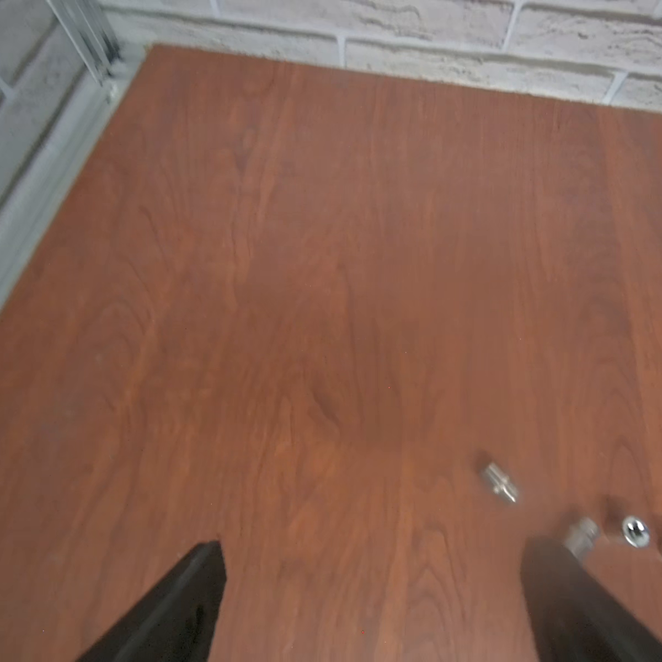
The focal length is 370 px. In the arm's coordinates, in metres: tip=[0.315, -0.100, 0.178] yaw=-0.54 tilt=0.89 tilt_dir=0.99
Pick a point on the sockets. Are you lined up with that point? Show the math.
Sockets: pixel (635, 531)
Where the gripper would land if lowered vertically: (363, 530)
Error right in the picture ≈ 0.175 m
Error up in the picture ≈ -0.001 m
Picture right, in the arm's axes = (cos(yaw), sin(yaw)) = (cos(-0.54), sin(-0.54)) = (0.858, -0.514)
Picture up, in the arm's axes = (-sin(yaw), cos(yaw)) = (0.514, 0.858)
Move = error right × picture right + error up × picture up = 0.175 × (0.858, -0.514) + (-0.001) × (0.514, 0.858) = (0.150, -0.091) m
Target = tip + move = (0.315, -0.100) + (0.150, -0.091) = (0.465, -0.191) m
Distance to move = √(0.150² + (-0.091)²) = 0.175 m
Lined up (within 0.02 m)? 0.175 ≥ 0.02, so no
